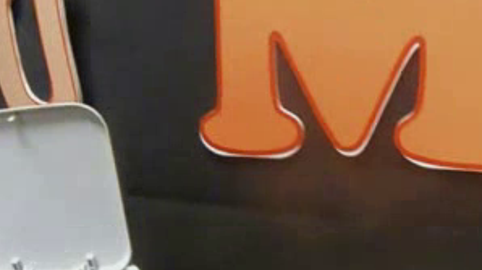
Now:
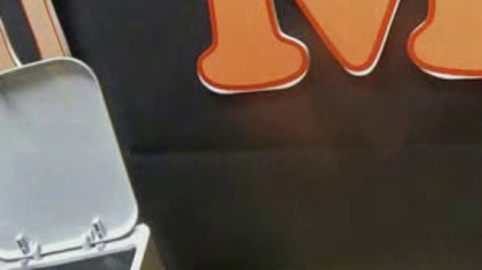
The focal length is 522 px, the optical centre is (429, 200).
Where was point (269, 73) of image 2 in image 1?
[265, 142]
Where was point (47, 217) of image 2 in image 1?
[44, 246]
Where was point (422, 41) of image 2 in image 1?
[408, 131]
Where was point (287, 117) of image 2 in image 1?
[277, 182]
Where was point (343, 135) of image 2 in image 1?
[327, 204]
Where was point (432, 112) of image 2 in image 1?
[410, 193]
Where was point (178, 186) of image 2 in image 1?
[170, 232]
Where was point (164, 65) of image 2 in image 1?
[168, 117]
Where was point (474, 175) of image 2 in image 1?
[442, 252]
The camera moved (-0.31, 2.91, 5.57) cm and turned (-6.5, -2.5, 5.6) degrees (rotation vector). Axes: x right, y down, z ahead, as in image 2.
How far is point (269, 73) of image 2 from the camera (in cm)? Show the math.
Same point in image 1: (265, 142)
Lens distortion: too large to triangulate
Depth ≈ 55.9 cm
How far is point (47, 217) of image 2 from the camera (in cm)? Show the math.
Same point in image 1: (44, 246)
Lens distortion: too large to triangulate
Depth ≈ 47.6 cm
